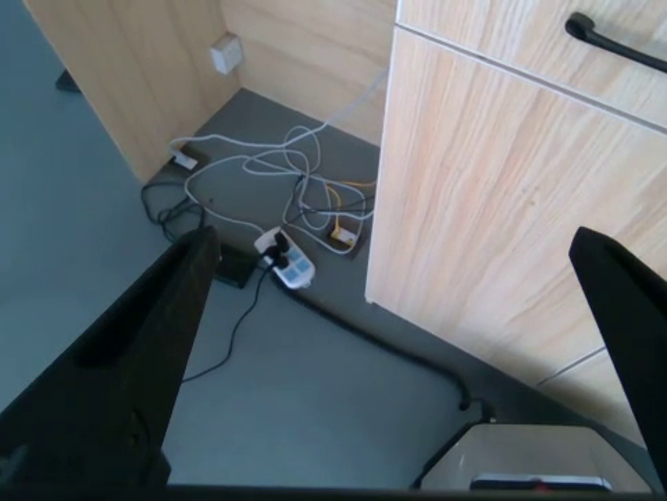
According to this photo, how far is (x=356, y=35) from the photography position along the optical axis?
1019 mm

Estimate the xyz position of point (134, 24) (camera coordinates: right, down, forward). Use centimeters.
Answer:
(-41.3, -47.2, 100.5)

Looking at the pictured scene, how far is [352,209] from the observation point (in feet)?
3.871

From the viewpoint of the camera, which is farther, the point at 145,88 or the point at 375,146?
the point at 375,146

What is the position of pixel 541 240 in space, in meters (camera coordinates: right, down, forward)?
(0.274, -0.013, 0.586)

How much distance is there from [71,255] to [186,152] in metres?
0.379

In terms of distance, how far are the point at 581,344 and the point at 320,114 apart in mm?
878

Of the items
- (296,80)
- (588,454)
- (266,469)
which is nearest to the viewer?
(588,454)

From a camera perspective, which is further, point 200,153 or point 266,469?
point 200,153

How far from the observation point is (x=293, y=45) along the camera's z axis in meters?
1.141

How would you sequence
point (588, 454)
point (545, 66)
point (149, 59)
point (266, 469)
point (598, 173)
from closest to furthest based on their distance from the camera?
point (545, 66) → point (598, 173) → point (588, 454) → point (266, 469) → point (149, 59)

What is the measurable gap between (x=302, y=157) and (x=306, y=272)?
339 millimetres

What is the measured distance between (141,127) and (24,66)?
1.887 ft

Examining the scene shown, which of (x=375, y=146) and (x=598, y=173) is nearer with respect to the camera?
(x=598, y=173)

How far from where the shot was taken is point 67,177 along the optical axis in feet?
4.071

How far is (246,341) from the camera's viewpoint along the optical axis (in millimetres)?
1042

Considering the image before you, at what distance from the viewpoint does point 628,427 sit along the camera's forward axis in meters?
0.871

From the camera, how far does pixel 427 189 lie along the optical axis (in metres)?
0.631

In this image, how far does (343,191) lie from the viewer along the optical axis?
1.206 m

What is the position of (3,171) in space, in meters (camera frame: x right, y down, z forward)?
(-0.840, -0.200, 1.250)

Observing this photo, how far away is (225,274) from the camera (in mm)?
1082

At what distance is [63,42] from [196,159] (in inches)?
15.92

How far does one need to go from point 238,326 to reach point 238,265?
0.143 metres
